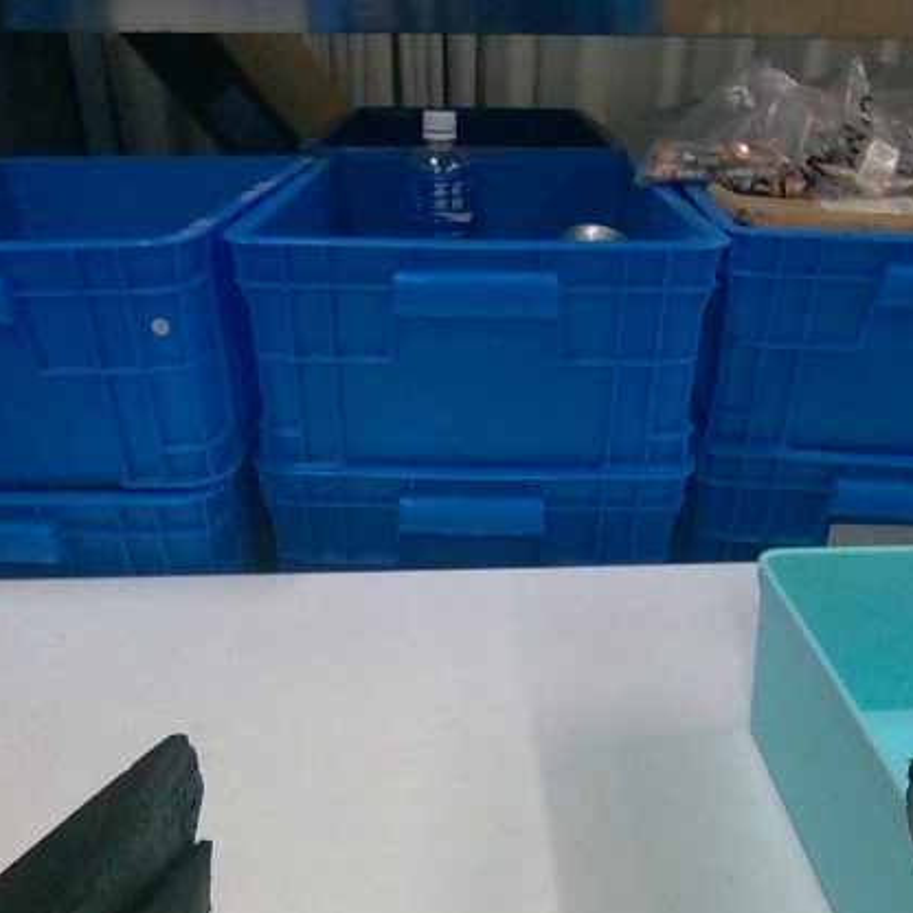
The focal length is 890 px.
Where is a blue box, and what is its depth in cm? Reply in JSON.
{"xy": [505, 347], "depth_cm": 58.0}
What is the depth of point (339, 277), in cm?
55.4
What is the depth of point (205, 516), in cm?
59.0
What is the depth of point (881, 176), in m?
0.77
